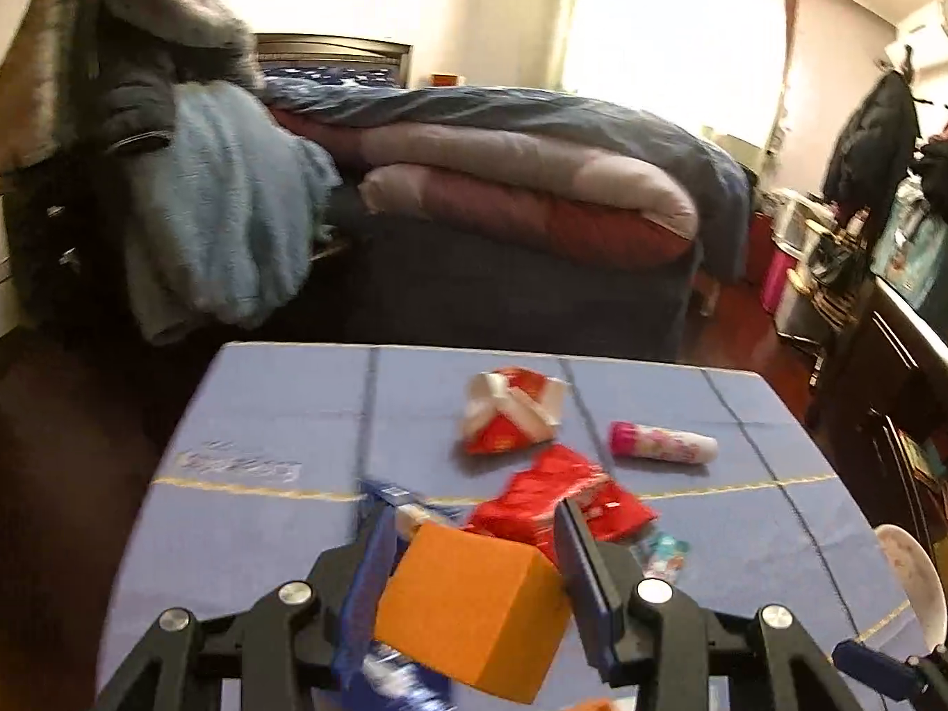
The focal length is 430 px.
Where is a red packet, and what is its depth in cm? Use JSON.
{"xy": [519, 516], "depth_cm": 21.9}
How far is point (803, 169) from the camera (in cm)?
194.0
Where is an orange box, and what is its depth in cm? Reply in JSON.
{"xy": [473, 607], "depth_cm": 9.5}
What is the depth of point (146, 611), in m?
0.15
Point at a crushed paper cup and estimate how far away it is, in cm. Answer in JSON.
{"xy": [516, 406], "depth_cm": 27.3}
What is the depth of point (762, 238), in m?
2.14
